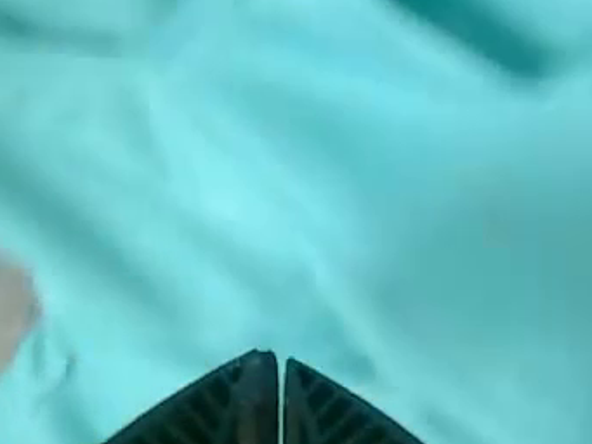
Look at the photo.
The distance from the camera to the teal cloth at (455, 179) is 165 millimetres.
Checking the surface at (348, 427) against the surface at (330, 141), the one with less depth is the surface at (348, 427).
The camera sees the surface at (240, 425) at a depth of 117 millimetres.
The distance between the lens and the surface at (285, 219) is 172 millimetres.
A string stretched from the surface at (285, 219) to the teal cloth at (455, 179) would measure 38 millimetres.
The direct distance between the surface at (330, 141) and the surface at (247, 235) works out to 28 millimetres.
